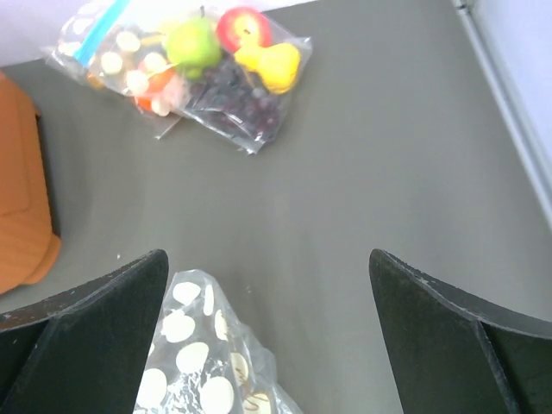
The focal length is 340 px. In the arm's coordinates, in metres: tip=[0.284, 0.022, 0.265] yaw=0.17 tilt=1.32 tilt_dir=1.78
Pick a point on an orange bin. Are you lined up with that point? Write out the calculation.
Orange bin: at (29, 246)
Where the gripper would land, going straight down: (308, 324)
Error right in the picture ~ -0.329 m
Error up in the picture ~ 0.088 m
Picture right, in the arm's axes = (cos(yaw), sin(yaw)) = (cos(0.17), sin(0.17)) = (0.986, 0.169)
Picture up, in the arm's axes = (-sin(yaw), cos(yaw)) = (-0.169, 0.986)
Move = error right * picture right + error up * picture up = -0.329 * (0.986, 0.169) + 0.088 * (-0.169, 0.986) = (-0.339, 0.031) m
New position = tip + move = (0.284, 0.022) + (-0.339, 0.031) = (-0.055, 0.053) m
Distance to move = sqrt((-0.339)**2 + 0.031**2) = 0.340 m
Lined up (within 0.02 m)? 0.340 >= 0.02, so no
